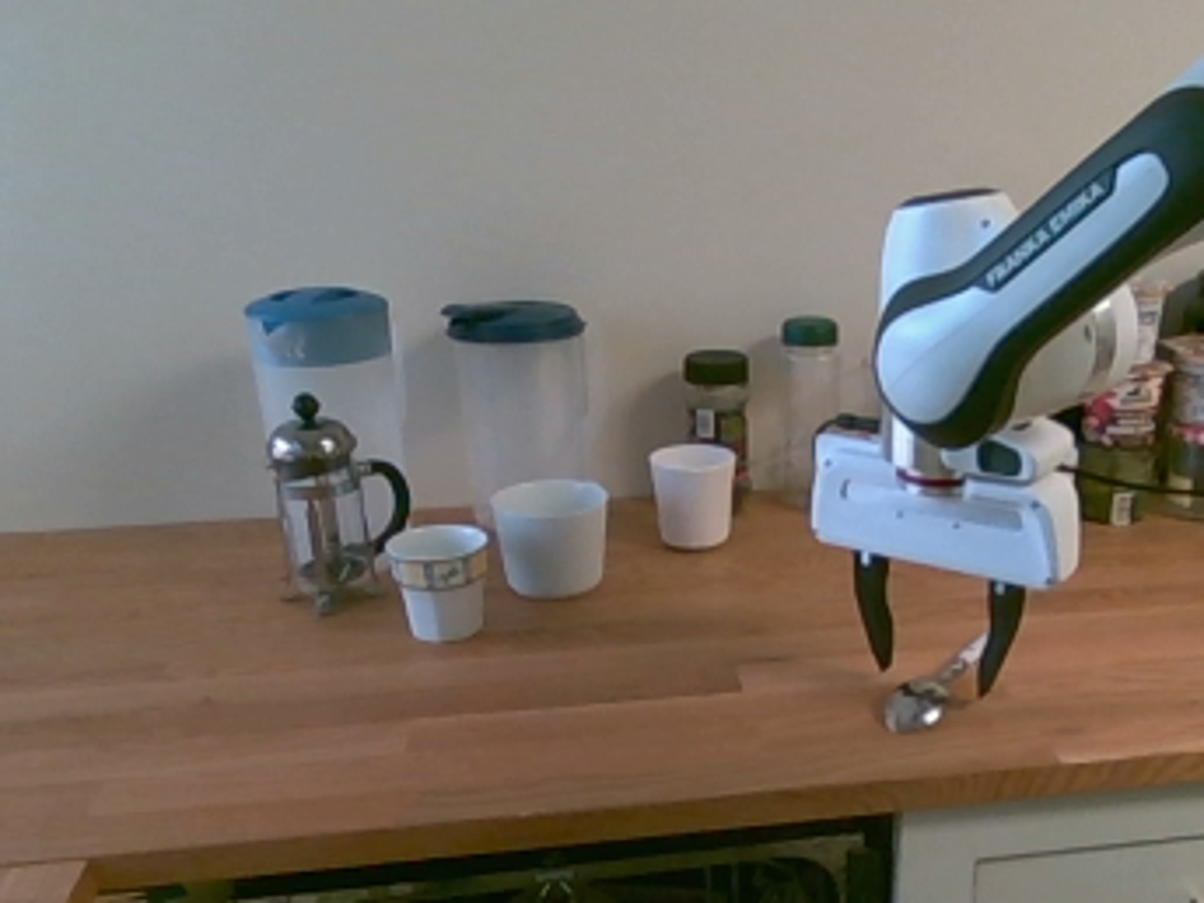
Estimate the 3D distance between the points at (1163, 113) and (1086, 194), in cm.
5.2
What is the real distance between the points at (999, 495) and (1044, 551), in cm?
4.8
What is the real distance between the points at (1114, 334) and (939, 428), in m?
0.130
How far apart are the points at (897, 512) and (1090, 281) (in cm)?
30.0
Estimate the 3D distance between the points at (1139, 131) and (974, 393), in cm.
16.0
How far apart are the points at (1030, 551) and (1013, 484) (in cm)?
4.9
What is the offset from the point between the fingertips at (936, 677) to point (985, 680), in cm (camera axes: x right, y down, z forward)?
3.1, 0.2, -3.7
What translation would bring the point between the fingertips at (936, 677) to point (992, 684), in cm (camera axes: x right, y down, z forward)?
3.6, 0.5, -3.5
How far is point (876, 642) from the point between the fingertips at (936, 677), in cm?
5.2
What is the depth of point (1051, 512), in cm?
91.5
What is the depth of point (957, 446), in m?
0.811
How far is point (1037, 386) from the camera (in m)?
0.801
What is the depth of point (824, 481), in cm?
101.7
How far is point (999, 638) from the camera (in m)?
0.990
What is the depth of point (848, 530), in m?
1.021
